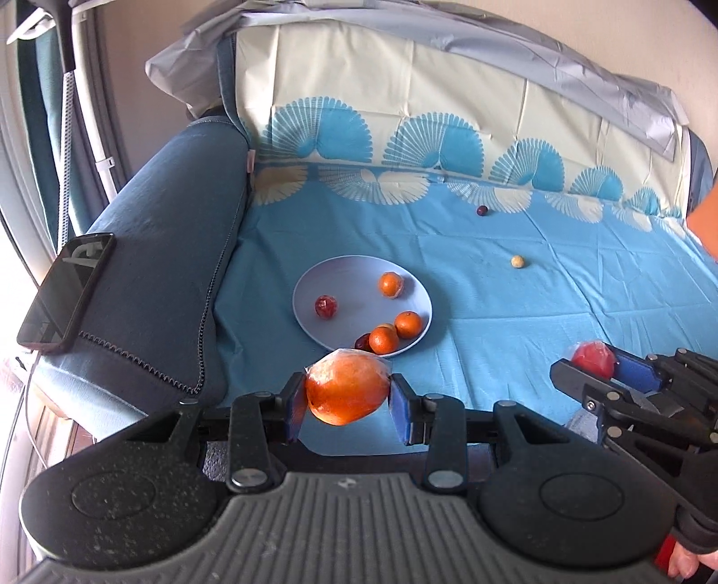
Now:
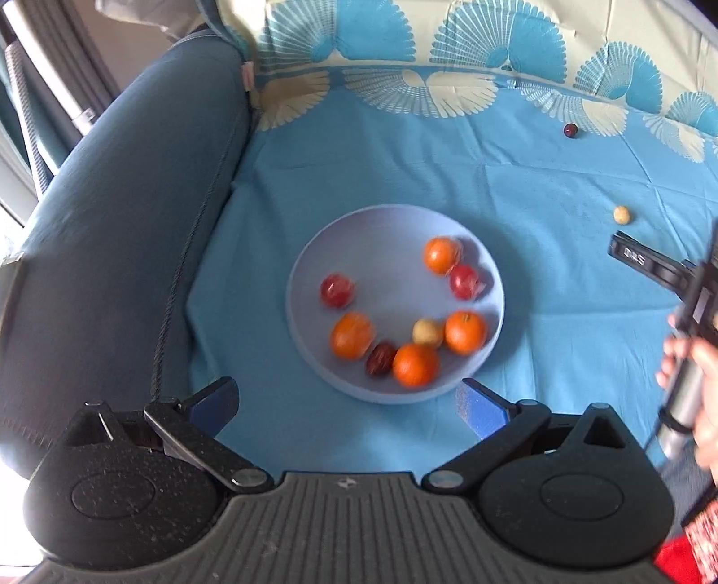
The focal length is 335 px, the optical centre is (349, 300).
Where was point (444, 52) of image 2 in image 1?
[392, 156]
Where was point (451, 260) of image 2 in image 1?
[397, 286]
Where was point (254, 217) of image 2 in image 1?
[259, 260]
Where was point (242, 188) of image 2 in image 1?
[247, 242]
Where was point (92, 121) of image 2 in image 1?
[111, 169]
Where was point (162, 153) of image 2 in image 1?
[205, 201]
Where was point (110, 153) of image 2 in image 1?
[172, 190]
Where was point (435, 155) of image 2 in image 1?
[383, 229]
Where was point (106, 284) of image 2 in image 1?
[176, 270]
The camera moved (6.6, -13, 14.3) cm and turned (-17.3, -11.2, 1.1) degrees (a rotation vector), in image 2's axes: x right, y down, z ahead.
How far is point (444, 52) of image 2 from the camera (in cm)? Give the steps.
Same point in image 1: (392, 156)
Lens distortion: too large to triangulate
Depth by eye ≈ 43.9 cm
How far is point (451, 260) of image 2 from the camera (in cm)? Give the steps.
Same point in image 1: (397, 286)
Lens distortion: small
Without the rotation = (397, 286) rotated by (17.3, 11.2, -1.1) degrees = (471, 174)
Disparity in y = 174 − 260 = -86 px
Pixels from centre = 174 − 300 = -126 px
Depth = (focal length × move down − pixels from centre × move ahead) ÷ disparity = (335 × (-13) − (-126) × 14.3) ÷ (-86) = (-4355 − (-1801.8)) ÷ (-86) = -2553.2 ÷ (-86) = 29.7 cm
